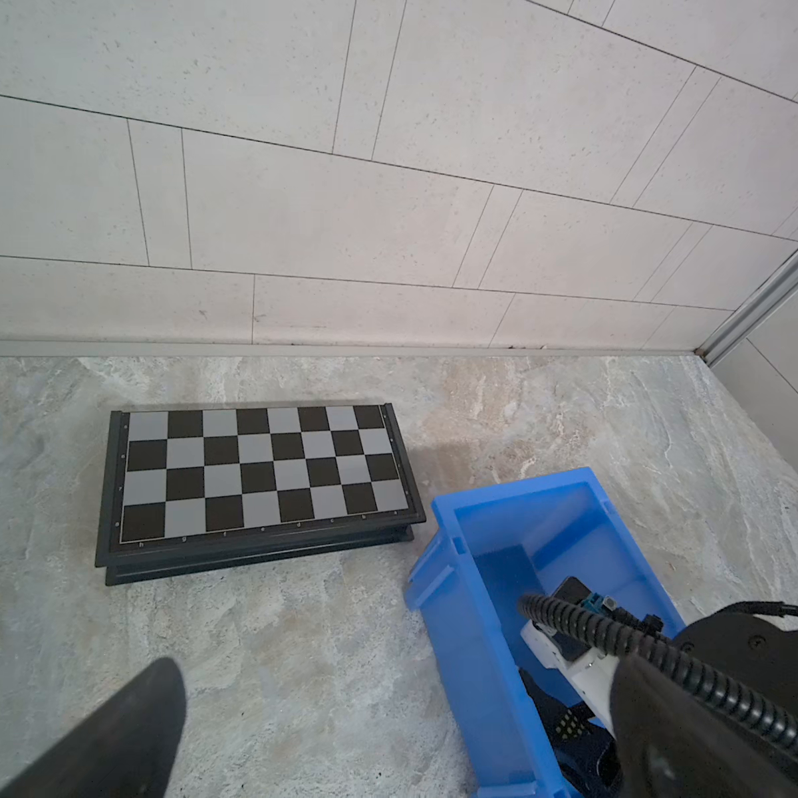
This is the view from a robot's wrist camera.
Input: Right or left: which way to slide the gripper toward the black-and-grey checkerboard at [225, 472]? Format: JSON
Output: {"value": "left"}
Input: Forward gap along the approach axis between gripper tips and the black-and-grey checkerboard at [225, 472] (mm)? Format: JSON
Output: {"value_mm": 237}
